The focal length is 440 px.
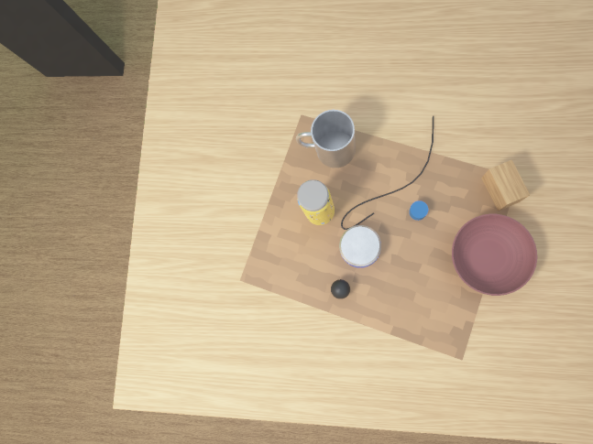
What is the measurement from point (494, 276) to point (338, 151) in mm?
398

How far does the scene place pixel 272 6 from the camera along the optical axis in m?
1.056

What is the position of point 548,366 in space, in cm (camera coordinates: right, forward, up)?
(48.6, 81.0, -27.9)

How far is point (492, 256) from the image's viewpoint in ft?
2.827

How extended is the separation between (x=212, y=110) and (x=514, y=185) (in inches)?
26.34

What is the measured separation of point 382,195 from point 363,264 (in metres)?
0.158

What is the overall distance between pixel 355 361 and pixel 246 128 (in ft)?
1.836

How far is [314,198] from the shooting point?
31.59 inches

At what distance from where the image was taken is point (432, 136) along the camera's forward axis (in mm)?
931

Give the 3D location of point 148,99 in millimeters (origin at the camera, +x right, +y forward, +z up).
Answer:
(-343, 1058, 285)

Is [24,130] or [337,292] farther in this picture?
[24,130]

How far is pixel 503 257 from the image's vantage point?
0.858 m

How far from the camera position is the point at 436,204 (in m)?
0.904

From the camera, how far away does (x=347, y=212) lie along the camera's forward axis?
0.926 m

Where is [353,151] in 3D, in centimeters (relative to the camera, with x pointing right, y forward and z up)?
(12.0, 92.1, 14.7)

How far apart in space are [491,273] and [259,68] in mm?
679

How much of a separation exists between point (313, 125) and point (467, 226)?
0.365 meters

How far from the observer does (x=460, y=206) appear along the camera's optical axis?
0.895 m

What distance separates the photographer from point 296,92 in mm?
1004
